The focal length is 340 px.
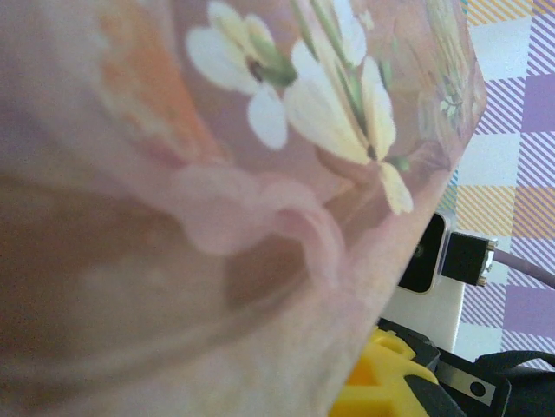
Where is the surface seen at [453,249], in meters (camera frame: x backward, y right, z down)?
(-0.165, 0.088, 0.020)

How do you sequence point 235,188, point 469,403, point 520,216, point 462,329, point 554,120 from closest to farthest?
1. point 235,188
2. point 469,403
3. point 554,120
4. point 520,216
5. point 462,329

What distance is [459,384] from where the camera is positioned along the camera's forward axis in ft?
0.507

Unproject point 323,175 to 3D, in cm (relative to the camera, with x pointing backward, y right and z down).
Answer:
(-6.4, 0.9, -0.6)

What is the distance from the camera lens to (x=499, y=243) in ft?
1.951

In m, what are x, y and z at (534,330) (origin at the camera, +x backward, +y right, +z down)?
(-0.593, 0.461, 0.212)

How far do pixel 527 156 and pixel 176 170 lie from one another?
674 mm

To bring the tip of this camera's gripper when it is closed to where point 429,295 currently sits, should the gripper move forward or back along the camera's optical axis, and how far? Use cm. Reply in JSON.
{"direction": "forward", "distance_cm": 7.6}

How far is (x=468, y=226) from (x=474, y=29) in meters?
0.335

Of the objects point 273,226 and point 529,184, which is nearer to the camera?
point 273,226

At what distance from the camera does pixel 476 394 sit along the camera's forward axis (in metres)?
0.151

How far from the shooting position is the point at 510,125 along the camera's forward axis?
559 mm

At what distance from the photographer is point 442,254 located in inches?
6.46

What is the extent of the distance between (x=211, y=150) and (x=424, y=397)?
0.173 feet

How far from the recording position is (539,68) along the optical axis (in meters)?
0.530

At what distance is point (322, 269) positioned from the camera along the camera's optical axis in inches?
2.30

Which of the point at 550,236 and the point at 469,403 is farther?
the point at 550,236

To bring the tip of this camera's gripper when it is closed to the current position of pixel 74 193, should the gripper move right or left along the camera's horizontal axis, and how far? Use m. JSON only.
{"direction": "left", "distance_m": 0.023}

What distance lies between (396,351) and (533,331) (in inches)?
24.86

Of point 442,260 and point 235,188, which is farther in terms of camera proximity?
point 442,260

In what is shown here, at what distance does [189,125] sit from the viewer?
0.048 m

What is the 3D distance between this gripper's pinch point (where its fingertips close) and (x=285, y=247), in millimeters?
49

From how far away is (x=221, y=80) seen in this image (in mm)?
51

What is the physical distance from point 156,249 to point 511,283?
718 mm

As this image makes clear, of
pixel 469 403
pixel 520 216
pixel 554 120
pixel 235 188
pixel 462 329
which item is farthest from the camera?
pixel 462 329

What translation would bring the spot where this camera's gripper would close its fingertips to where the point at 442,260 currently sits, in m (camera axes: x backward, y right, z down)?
(-0.073, 0.083, -0.010)

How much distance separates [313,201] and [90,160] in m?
0.036
